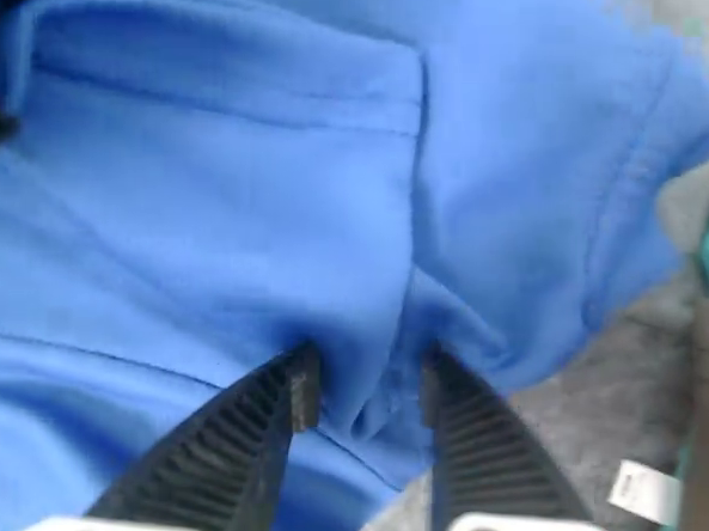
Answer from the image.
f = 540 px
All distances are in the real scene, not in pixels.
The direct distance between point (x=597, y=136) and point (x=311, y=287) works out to 0.071 meters.
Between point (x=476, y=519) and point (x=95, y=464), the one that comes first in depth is point (x=476, y=519).
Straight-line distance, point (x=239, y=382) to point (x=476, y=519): 0.054 meters.
